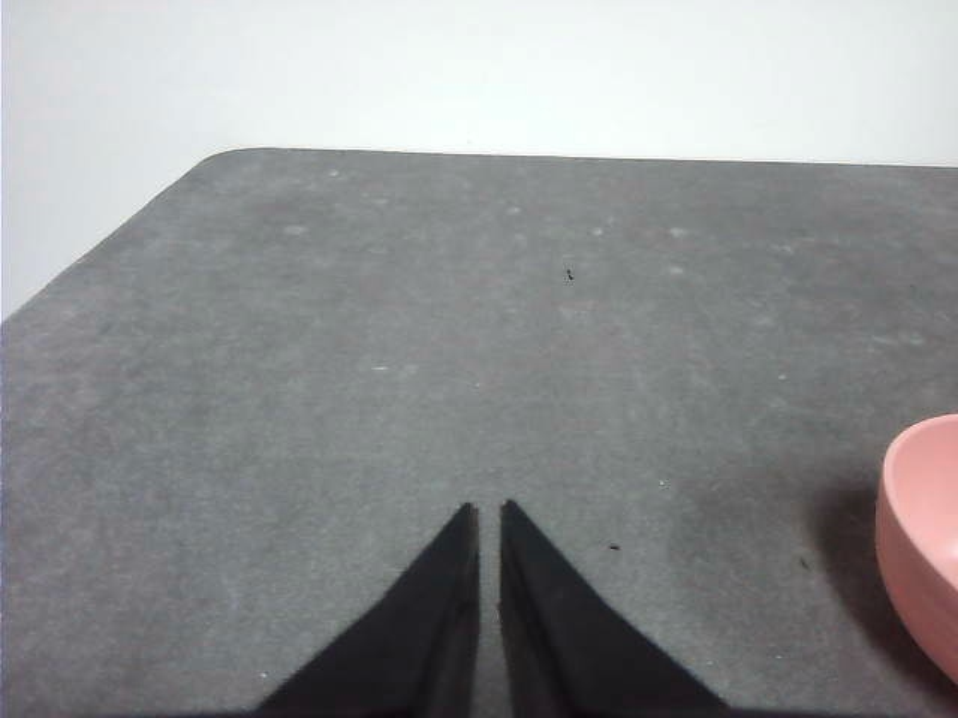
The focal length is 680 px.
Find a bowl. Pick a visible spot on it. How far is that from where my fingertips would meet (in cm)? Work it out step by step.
Where the fingertips would meet: at (495, 523), depth ≈ 12.3 cm
Bowl: at (925, 579), depth ≈ 20.3 cm
Forward = object depth - fingertip depth = 20.3 - 12.3 = 8.0 cm
Right of the fingertips ≈ 12.9 cm
Down from the fingertips ≈ 3.6 cm
Straight-line distance = √(forward² + right² + down²) = √(8.0² + 12.9² + 3.6²) = 15.6 cm
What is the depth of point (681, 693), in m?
0.068
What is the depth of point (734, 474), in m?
0.313
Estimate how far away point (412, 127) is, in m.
0.689
